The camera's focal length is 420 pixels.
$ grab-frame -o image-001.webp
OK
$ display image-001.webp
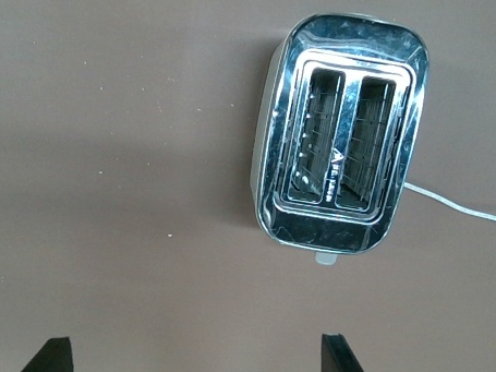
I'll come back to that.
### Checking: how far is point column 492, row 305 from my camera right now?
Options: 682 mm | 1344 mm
682 mm

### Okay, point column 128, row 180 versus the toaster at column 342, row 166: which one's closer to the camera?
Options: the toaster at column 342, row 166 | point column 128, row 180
the toaster at column 342, row 166

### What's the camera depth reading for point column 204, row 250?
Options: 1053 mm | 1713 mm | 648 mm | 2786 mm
648 mm

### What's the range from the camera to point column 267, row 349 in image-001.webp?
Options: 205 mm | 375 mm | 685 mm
685 mm

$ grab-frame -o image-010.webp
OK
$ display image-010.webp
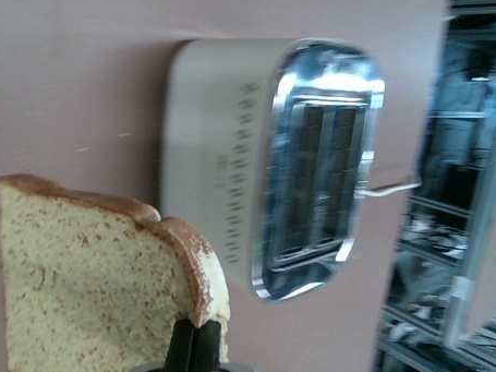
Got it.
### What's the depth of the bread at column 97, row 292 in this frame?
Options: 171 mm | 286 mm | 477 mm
171 mm

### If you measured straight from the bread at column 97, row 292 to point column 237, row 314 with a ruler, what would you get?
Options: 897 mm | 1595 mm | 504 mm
504 mm

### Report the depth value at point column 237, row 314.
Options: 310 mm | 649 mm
649 mm

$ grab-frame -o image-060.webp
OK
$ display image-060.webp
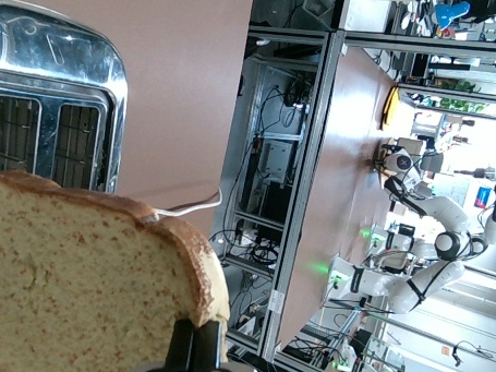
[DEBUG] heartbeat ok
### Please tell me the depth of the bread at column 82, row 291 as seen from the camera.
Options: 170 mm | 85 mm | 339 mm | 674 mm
170 mm

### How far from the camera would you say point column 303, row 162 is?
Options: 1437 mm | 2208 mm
1437 mm

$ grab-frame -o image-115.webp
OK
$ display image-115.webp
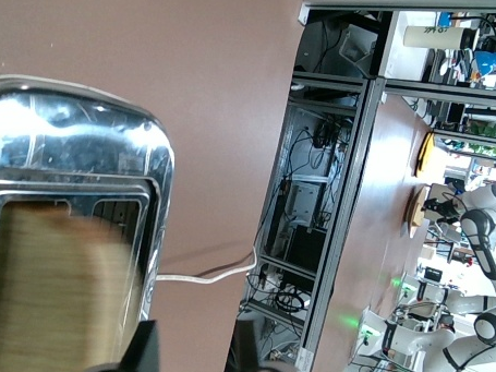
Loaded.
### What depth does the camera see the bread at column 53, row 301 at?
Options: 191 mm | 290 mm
191 mm

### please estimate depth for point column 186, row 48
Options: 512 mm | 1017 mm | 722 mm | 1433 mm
512 mm

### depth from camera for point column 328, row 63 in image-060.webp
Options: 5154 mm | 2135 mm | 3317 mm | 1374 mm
1374 mm

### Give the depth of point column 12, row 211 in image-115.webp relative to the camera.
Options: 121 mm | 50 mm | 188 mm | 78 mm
188 mm

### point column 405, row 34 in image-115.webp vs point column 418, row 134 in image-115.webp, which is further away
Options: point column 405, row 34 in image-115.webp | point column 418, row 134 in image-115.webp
point column 418, row 134 in image-115.webp

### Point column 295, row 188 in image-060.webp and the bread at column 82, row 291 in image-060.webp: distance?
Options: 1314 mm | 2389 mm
1314 mm

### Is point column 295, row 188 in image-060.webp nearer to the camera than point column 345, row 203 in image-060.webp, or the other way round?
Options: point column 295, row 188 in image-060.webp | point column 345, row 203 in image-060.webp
point column 295, row 188 in image-060.webp

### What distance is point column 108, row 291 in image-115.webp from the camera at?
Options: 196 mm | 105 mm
196 mm

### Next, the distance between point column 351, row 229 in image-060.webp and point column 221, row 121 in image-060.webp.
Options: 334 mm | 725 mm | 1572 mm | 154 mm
1572 mm

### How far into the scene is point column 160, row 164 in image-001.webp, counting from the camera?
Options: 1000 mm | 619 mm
619 mm

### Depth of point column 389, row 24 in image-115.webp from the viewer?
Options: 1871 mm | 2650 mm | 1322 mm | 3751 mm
1322 mm

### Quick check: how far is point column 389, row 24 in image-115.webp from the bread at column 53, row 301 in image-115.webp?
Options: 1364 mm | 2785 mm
1364 mm

